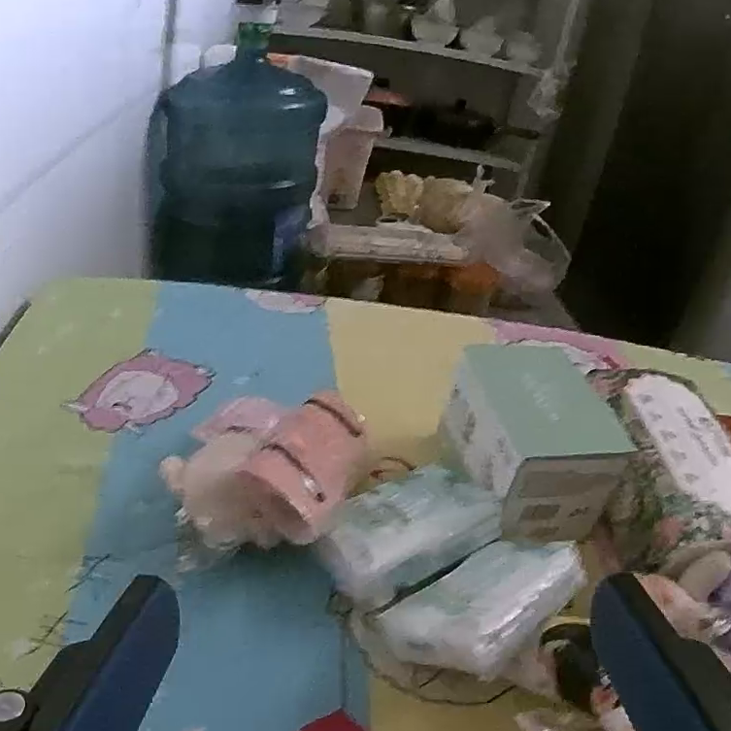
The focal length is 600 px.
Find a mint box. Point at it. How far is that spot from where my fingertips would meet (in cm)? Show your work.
Where the fingertips would meet: pixel (386, 573), depth ≈ 13.1 cm
Mint box: pixel (525, 425), depth ≈ 26.9 cm
Forward = object depth − fingertip depth = 26.9 − 13.1 = 13.8 cm
Right of the fingertips ≈ 6.4 cm
Down from the fingertips ≈ -3.1 cm
Distance = √(forward² + right² + down²) = √(13.8² + 6.4² + (-3.1)²) = 15.5 cm
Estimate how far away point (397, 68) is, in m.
1.819
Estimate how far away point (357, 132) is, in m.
1.243
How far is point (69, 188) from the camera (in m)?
0.490
